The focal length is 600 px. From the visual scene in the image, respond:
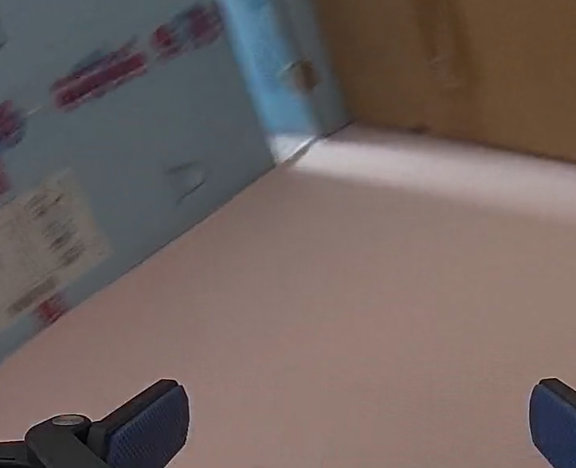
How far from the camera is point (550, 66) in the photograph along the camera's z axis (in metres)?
0.32

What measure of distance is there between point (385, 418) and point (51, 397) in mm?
209

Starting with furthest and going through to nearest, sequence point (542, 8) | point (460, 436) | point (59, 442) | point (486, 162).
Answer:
point (486, 162) → point (542, 8) → point (460, 436) → point (59, 442)

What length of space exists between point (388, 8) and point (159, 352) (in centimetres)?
29.1

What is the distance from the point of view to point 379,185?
421 mm

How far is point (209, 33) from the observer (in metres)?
0.45

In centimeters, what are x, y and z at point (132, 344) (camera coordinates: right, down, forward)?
(-9.6, 6.7, 35.2)

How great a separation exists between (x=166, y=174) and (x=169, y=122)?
0.133 feet

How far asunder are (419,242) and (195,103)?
0.22 metres

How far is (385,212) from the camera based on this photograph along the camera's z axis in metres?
0.38

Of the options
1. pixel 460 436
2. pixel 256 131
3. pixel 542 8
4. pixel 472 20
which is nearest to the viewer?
pixel 460 436

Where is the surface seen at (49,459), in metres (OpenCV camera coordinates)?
(-0.039, 0.036, 0.086)

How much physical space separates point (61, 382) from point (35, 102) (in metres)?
0.19

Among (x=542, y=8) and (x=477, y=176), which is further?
(x=477, y=176)

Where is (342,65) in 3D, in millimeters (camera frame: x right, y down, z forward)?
(46, -150, 513)

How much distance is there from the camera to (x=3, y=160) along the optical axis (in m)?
0.38

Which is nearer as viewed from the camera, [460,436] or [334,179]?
[460,436]

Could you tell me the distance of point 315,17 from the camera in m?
0.50

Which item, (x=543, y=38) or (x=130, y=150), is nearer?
(x=543, y=38)

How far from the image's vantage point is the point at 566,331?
0.24 metres

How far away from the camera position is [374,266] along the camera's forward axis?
1.099 feet

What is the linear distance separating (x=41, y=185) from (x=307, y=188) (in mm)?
201

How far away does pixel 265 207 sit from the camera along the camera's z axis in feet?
1.49
